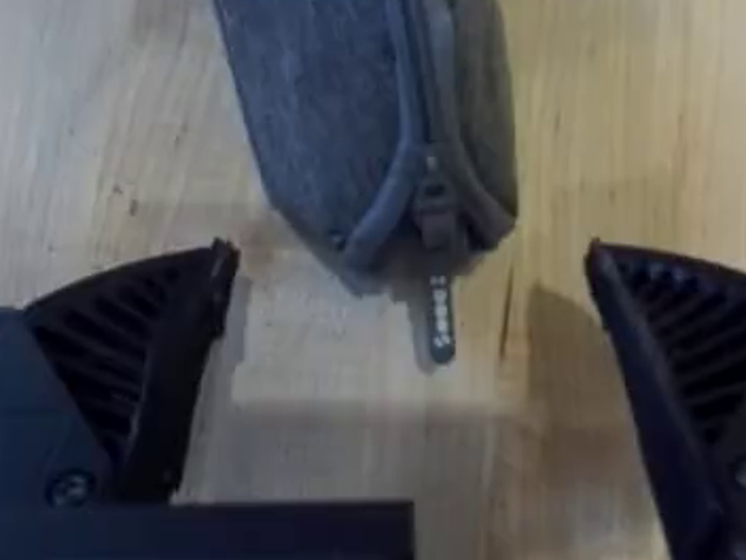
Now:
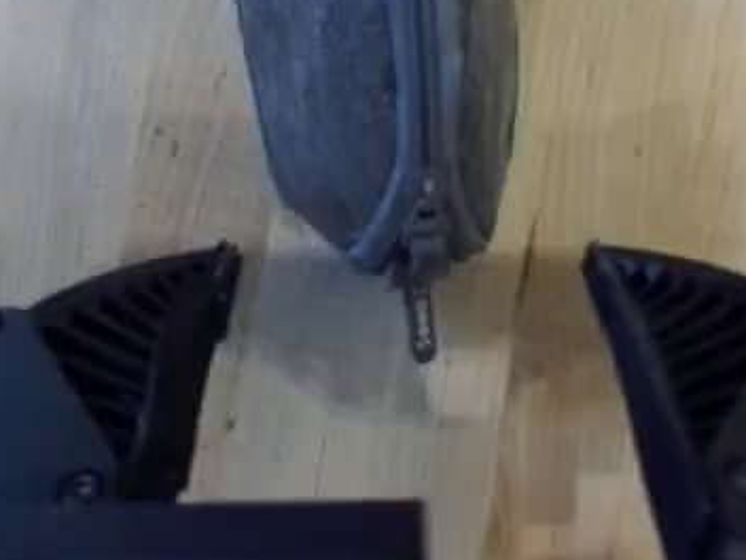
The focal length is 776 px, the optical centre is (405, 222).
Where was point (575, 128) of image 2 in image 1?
[545, 174]
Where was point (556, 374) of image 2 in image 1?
[544, 433]
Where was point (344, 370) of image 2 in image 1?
[316, 437]
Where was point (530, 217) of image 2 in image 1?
[506, 266]
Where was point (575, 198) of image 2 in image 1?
[551, 245]
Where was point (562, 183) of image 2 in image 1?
[536, 230]
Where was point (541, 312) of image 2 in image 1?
[524, 366]
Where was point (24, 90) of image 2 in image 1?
out of view
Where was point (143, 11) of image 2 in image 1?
[101, 72]
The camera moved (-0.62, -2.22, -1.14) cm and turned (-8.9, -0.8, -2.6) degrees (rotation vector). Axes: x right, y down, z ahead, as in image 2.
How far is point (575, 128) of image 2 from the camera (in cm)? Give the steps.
Match in image 1: (545, 174)
Lens distortion: small
Corrected for the turn = (545, 174) rotated by (8.9, 0.8, 2.6) degrees = (564, 57)
Disparity in y = 57 − 128 = -71 px
Pixels from centre = 57 − 222 = -165 px
Depth = (focal length × move down − pixels from centre × move ahead) ÷ disparity = (776 × (-2.22) − (-165) × (-1.14)) ÷ (-71) = (-1722.72 − 188.1) ÷ (-71) = -1910.82 ÷ (-71) = 26.9 cm
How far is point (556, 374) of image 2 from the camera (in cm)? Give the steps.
Match in image 1: (544, 433)
Lens distortion: small
Corrected for the turn = (544, 433) rotated by (8.9, 0.8, 2.6) degrees = (544, 314)
Disparity in y = 314 − 374 = -60 px
Pixels from centre = 314 − 222 = 92 px
Depth = (focal length × move down − pixels from centre × move ahead) ÷ disparity = (776 × (-2.22) − 92 × (-1.14)) ÷ (-60) = (-1722.72 − (-104.88)) ÷ (-60) = -1617.84 ÷ (-60) = 27.0 cm
